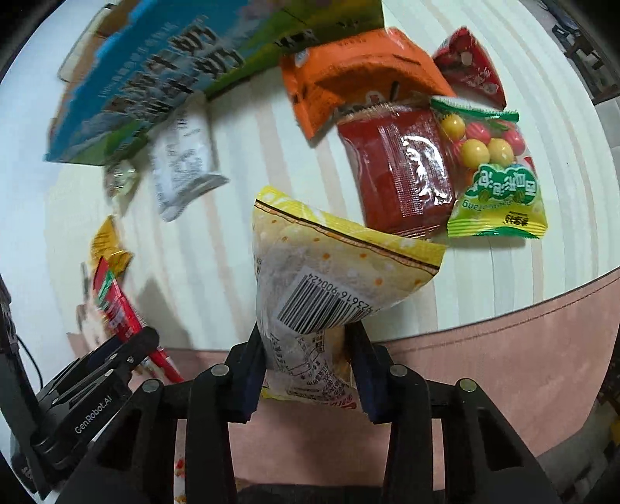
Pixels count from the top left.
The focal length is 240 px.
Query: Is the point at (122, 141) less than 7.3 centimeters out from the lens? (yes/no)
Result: No.
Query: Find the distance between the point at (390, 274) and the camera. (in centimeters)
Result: Somewhere near 7.0 centimeters.
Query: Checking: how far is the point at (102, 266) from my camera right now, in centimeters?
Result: The point at (102, 266) sits about 12.3 centimeters away.
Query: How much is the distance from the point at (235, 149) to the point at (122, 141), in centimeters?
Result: Estimated: 15.3 centimeters.
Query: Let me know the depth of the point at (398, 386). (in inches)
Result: Close to 2.5 inches.
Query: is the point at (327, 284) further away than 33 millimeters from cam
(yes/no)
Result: Yes.
